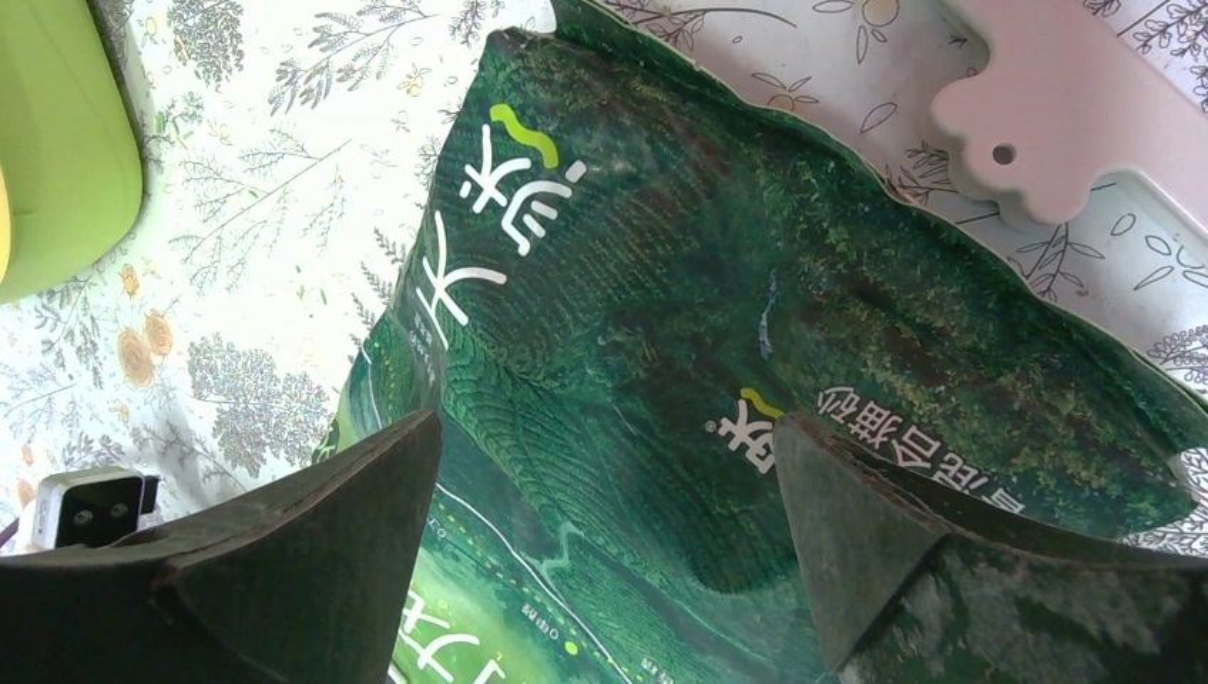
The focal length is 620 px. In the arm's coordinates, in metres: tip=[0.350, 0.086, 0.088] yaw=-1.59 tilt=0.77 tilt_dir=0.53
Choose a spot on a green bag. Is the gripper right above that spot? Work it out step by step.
Green bag: pixel (673, 281)
Spot straight below the gripper: (617, 417)
Offset right in the picture ≈ 0.007 m
Offset up in the picture ≈ 0.033 m
Picture right, in the arm's axes = (cos(yaw), sin(yaw)) = (cos(-1.59), sin(-1.59)) = (-0.019, -1.000)
Picture up, in the arm's axes = (-sin(yaw), cos(yaw)) = (1.000, -0.019)
Move = offset right × picture right + offset up × picture up = 0.007 × (-0.019, -1.000) + 0.033 × (1.000, -0.019) = (0.033, -0.008) m
Goal = tip + move = (0.350, 0.086) + (0.033, -0.008) = (0.383, 0.078) m
Length of the move = √(0.033² + (-0.008)²) = 0.034 m
Lined up (within 0.02 m)? 0.034 ≥ 0.02, so no
